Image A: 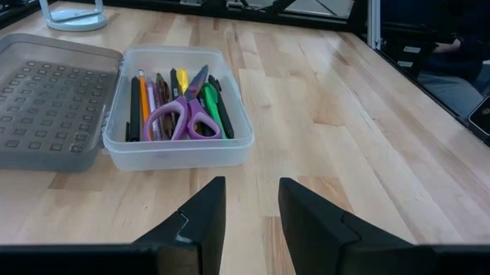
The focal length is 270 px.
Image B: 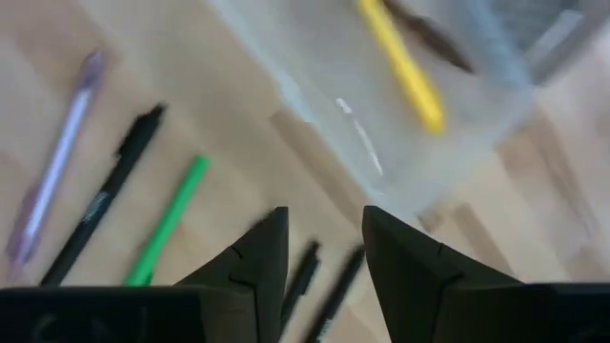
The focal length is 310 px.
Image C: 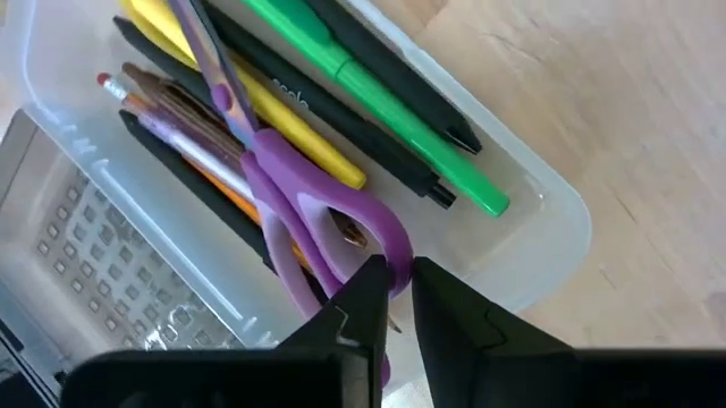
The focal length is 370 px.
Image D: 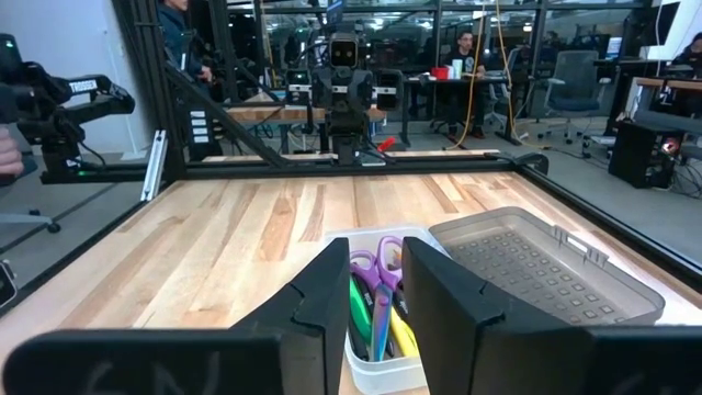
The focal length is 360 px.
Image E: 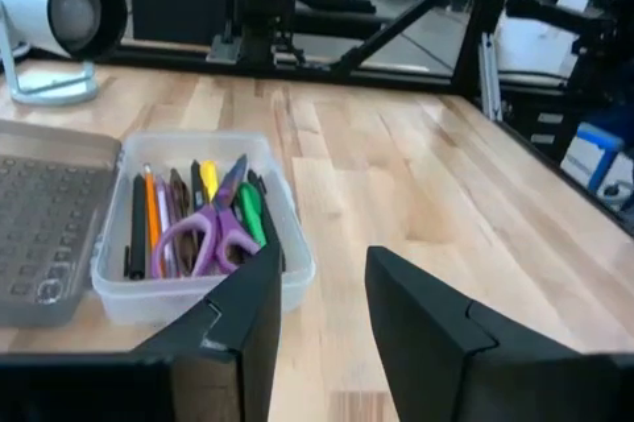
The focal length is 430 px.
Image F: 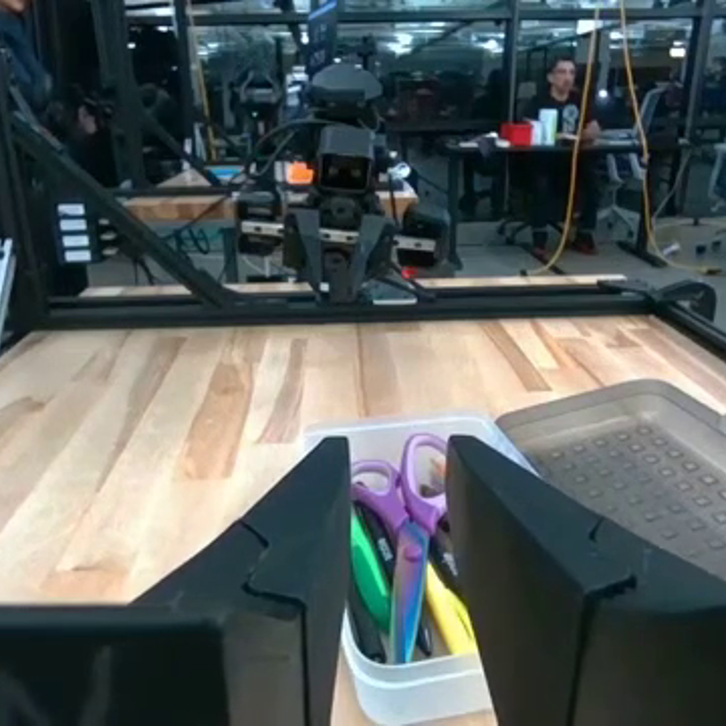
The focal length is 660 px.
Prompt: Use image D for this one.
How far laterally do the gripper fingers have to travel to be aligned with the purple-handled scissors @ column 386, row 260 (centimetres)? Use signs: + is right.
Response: +3.2

